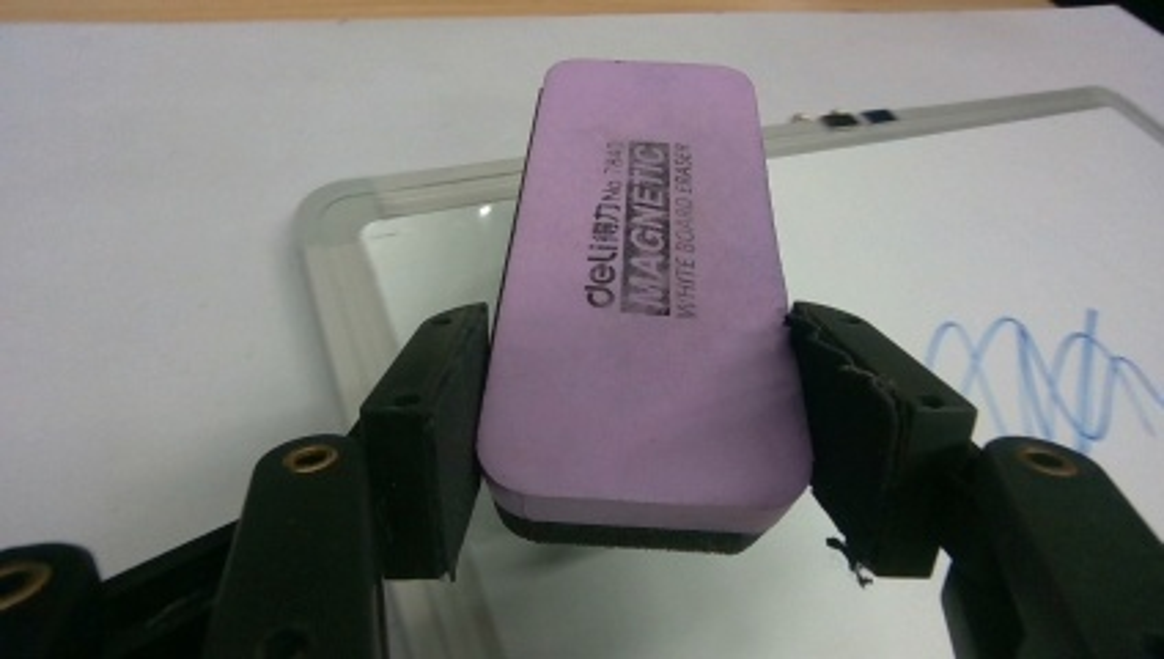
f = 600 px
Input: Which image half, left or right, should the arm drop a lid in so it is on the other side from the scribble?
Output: left
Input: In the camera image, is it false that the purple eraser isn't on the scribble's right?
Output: no
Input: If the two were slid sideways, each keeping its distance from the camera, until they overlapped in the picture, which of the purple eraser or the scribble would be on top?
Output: the purple eraser
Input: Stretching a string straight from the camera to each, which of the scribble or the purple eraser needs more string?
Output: the scribble
